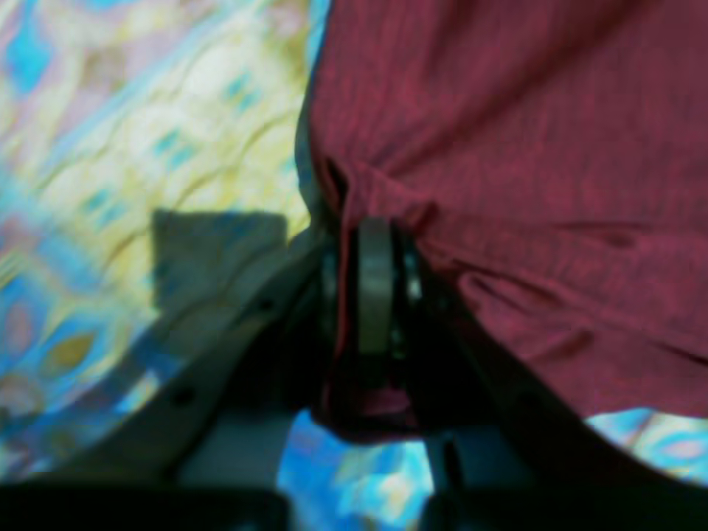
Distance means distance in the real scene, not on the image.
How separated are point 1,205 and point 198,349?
0.076m

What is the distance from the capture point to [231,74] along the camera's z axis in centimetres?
12.6

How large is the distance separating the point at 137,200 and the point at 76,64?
0.044 metres

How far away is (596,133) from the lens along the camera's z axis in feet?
0.403

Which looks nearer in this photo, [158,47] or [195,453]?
[195,453]

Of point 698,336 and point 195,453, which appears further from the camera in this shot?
point 698,336

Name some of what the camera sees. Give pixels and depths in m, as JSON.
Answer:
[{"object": "maroon fabric", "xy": [588, 184], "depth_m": 0.123}]

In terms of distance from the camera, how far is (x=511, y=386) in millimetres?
64

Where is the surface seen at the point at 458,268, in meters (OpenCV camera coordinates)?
(0.032, 0.001, 0.122)

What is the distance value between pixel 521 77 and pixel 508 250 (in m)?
0.053

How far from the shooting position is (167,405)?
0.203ft

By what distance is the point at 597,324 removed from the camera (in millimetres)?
125

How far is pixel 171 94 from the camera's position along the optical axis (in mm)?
126

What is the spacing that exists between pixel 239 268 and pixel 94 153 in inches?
2.22

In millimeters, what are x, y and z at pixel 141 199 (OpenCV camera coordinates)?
(-67, -21, 129)

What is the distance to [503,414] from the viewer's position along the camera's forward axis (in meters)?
0.059

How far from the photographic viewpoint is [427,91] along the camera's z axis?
0.393 ft
